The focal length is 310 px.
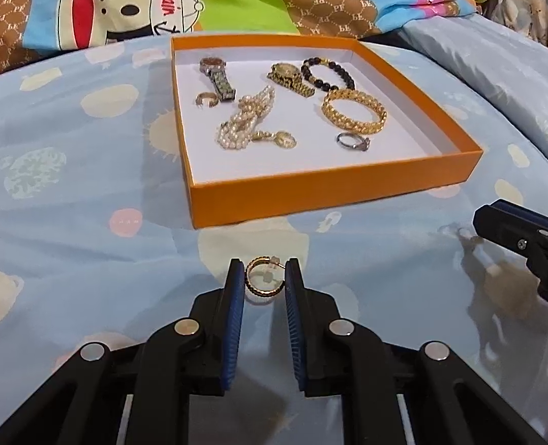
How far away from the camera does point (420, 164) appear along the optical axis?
0.173m

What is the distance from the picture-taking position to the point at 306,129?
0.225 meters

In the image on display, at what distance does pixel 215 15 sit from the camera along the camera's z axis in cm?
37.3

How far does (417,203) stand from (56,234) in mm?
219

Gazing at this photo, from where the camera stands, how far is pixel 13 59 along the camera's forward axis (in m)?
0.279

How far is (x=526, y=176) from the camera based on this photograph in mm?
238

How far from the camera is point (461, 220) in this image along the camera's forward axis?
0.188 metres

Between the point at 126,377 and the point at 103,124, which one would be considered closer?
the point at 126,377

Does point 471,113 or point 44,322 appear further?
point 471,113

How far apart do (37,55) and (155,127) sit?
0.984 ft

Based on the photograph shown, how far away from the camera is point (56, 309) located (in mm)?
118

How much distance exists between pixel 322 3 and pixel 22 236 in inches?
18.78

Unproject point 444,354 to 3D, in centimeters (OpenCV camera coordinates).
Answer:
(4.4, 3.5, 6.7)

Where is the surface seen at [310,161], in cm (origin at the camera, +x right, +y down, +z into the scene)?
(2.4, -4.0, 20.3)

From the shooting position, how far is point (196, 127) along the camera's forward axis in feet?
0.686

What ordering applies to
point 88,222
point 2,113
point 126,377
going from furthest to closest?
point 2,113 → point 88,222 → point 126,377

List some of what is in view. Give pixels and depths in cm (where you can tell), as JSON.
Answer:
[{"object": "gold hoop earring", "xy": [264, 287]}, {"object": "gold bracelet", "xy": [354, 110]}, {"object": "orange box", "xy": [330, 186], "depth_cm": 16.2}]

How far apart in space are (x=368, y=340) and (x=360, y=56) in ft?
1.042
